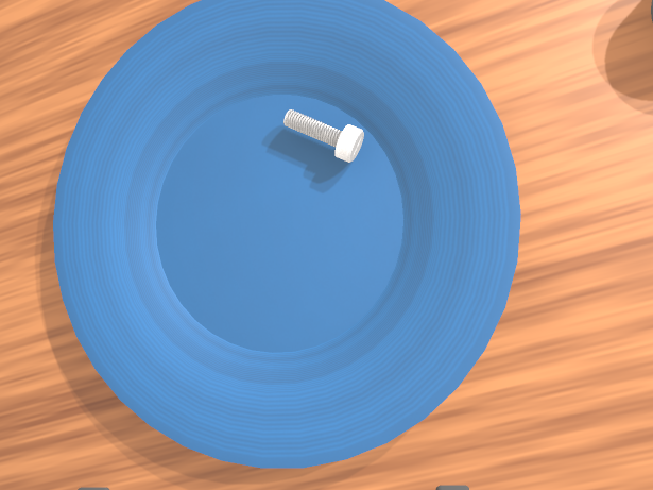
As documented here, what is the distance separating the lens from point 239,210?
177 mm

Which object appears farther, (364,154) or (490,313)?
(364,154)

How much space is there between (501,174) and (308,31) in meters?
0.079

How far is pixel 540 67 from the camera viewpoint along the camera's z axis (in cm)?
16.1

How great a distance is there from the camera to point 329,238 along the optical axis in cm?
16.9

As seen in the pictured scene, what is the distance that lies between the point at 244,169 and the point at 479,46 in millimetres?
90

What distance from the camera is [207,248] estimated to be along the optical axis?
17.9 cm

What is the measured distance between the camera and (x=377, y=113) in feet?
0.540

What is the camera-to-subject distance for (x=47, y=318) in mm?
196

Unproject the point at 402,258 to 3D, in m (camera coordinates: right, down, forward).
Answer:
(0.025, 0.004, 0.163)

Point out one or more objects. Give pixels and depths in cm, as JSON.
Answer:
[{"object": "plate", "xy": [281, 236], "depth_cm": 17.3}, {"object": "bolt", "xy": [328, 135], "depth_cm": 16.2}]

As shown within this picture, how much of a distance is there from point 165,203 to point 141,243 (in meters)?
0.017

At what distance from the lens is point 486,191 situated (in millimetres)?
151

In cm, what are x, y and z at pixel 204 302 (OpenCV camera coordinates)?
(-4.3, 2.0, 17.8)

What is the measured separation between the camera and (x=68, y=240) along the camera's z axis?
0.180 m

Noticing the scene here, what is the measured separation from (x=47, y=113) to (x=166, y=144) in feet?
0.193
